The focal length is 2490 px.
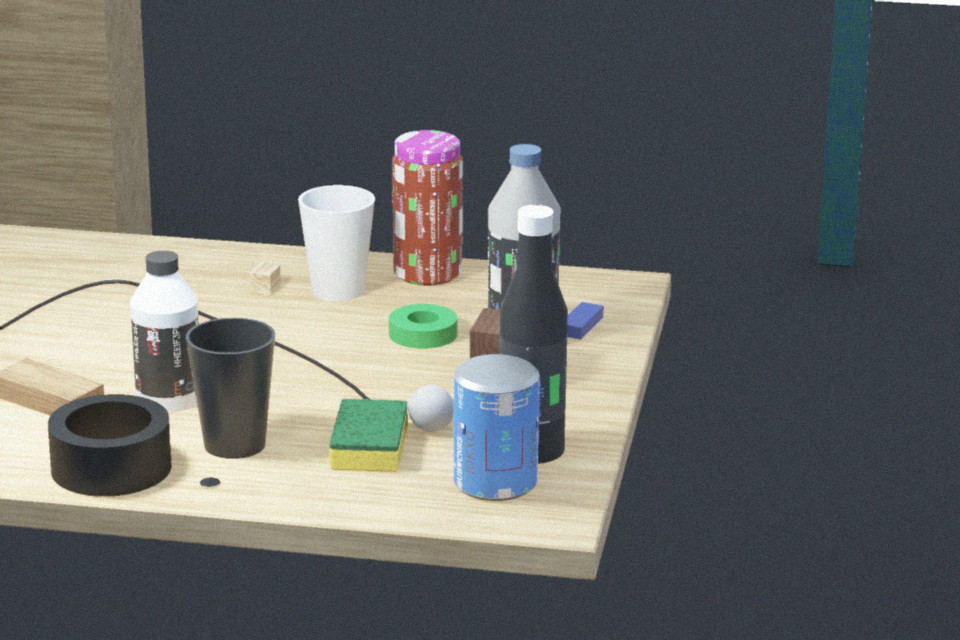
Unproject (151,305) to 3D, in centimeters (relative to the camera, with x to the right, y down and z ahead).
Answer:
(-30.1, -1.3, 228.2)

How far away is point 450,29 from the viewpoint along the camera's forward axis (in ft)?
21.16

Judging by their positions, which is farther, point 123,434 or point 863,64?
point 863,64

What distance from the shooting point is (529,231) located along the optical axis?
215.7cm

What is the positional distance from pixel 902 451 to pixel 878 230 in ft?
3.35

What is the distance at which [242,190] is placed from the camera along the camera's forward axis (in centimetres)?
537.7

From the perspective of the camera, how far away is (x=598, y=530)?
2.12 m

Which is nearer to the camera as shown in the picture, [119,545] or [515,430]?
[515,430]

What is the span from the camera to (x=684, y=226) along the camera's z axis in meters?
5.20

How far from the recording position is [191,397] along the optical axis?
232.7cm

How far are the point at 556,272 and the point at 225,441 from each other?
39.9cm

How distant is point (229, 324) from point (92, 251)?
0.47 metres

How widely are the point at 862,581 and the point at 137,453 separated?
1.93 meters

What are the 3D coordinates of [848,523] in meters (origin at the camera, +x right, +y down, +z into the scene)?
(0.595, 0.329, 4.023)

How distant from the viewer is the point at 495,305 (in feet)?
8.01

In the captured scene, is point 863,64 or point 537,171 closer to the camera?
point 537,171

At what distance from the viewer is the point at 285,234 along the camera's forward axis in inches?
202.62

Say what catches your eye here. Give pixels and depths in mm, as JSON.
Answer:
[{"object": "block", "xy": [44, 386], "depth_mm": 2314}, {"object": "jar", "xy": [427, 208], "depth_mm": 2558}]
